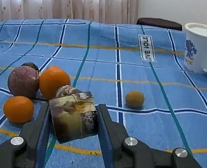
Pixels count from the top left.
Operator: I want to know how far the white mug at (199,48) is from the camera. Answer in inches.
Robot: In this image, the depth of the white mug at (199,48) is roughly 12.8 inches.
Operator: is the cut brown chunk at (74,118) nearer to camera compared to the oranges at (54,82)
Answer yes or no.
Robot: yes
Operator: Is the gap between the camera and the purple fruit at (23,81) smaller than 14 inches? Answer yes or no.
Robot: yes
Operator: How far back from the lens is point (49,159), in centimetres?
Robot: Relative to the camera, point (49,159) sits at a depth of 15.4 centimetres.
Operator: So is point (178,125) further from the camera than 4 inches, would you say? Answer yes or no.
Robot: yes
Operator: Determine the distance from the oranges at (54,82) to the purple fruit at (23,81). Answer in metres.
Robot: The oranges at (54,82) and the purple fruit at (23,81) are 0.044 metres apart.
